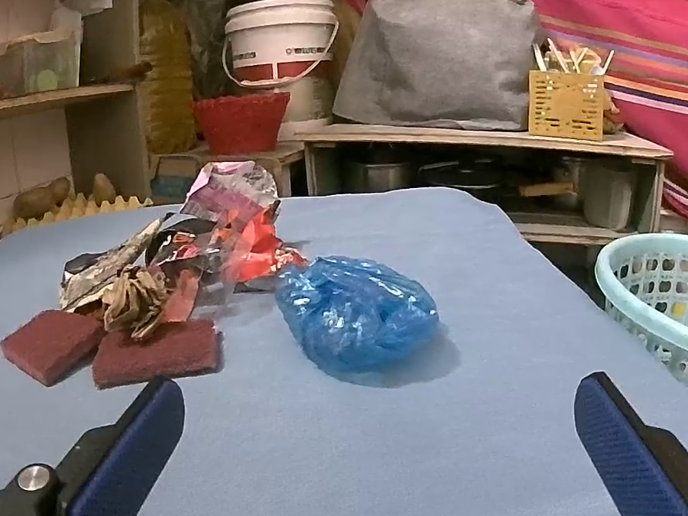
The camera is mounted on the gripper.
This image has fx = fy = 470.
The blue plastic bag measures 8.3 cm across.
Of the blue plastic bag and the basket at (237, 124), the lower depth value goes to the blue plastic bag.
